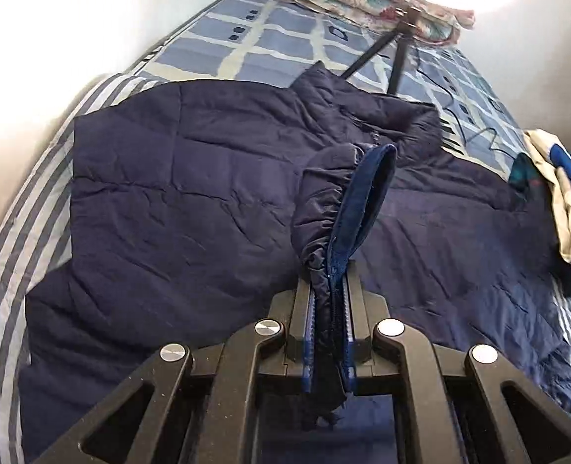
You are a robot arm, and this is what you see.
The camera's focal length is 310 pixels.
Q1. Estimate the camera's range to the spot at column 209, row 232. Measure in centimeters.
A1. Looks like 24.1 centimeters.

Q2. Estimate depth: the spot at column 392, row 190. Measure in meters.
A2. I'd say 0.332 meters.

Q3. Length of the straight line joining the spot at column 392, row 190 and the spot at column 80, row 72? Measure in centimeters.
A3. Around 42.3 centimeters.

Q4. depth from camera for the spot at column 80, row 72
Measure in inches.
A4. It's 11.1 inches away.

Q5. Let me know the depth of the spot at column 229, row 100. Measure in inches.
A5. The spot at column 229, row 100 sits about 12.9 inches away.

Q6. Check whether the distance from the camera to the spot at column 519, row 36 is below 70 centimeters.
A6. No.

